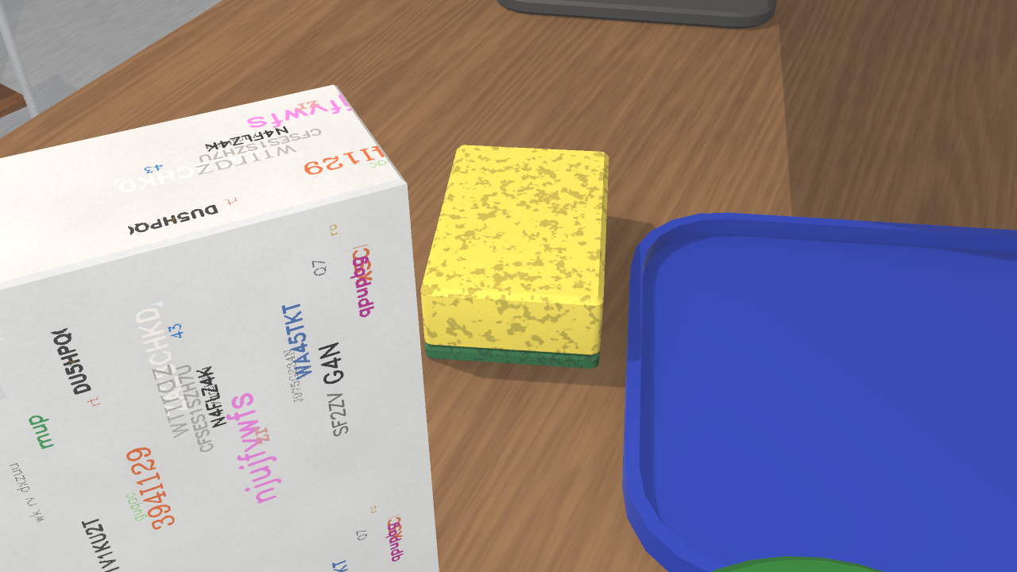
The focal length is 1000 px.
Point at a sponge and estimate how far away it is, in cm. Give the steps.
Pixel: (519, 258)
Endpoints: (431, 252), (604, 260)
Span in pixels = sqrt((604 - 431)^2 + (260 - 252)^2) = 173 px
True span ≈ 6.3 cm
Distance = focal length * true span / span in pixels = 1000 * 6.3 / 173 = 36.4 cm
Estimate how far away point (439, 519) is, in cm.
31.6
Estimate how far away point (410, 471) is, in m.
0.218
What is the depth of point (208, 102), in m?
0.521
